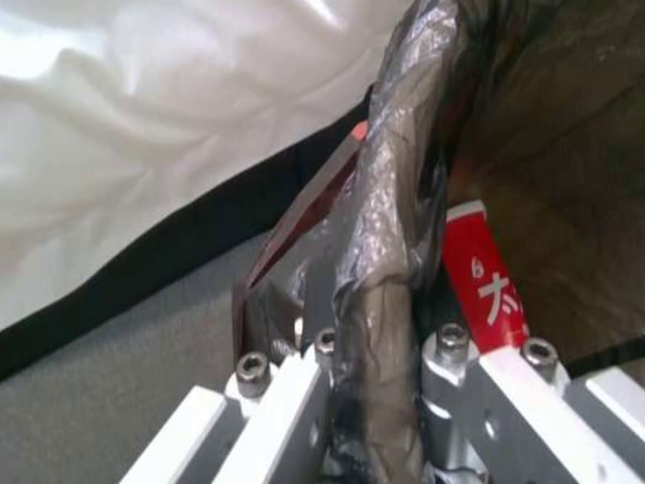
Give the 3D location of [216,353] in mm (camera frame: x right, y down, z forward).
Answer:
(-118, 93, 447)

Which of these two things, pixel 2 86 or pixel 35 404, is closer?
pixel 2 86

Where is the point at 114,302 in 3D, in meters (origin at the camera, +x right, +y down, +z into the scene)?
(-0.204, 0.044, 0.394)

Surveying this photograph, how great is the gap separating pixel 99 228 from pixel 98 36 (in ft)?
0.38

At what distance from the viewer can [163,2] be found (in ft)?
0.82

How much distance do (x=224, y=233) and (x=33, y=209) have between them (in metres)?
0.18

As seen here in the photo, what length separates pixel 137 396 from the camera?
0.43 meters

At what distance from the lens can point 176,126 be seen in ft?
0.96

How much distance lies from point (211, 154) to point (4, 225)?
0.14 m

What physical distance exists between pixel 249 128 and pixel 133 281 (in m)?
0.17

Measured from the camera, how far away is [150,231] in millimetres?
374

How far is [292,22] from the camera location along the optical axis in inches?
11.40

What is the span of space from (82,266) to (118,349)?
11.5 centimetres

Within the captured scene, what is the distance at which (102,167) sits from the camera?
28.0 cm

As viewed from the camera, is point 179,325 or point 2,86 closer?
point 2,86

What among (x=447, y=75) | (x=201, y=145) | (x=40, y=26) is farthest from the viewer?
(x=201, y=145)

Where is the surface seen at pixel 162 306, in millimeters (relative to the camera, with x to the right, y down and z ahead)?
(-167, 50, 418)

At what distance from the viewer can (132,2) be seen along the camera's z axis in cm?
24.4

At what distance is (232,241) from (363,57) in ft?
0.67

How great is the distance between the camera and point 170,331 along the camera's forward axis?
1.389 ft

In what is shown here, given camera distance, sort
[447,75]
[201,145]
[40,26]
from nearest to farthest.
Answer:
[447,75], [40,26], [201,145]

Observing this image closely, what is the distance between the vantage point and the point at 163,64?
266 millimetres
